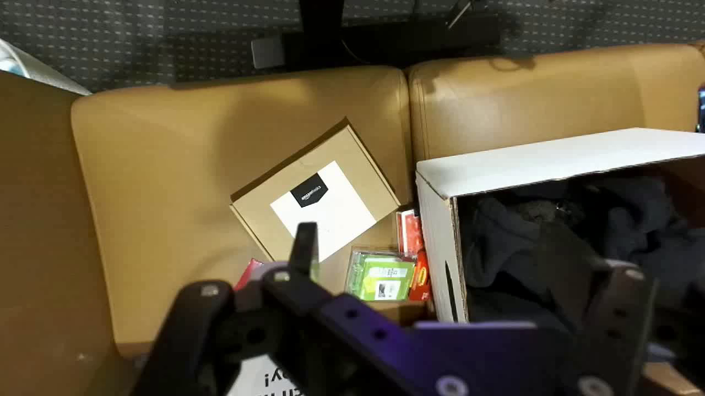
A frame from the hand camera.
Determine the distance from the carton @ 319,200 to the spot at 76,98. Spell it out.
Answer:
Seventeen inches.
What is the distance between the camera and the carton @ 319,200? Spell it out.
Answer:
Twenty-six inches.
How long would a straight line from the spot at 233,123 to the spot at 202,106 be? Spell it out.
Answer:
Two inches.
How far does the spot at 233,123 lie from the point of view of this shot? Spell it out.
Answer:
Twenty-six inches.
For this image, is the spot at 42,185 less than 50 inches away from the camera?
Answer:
Yes.
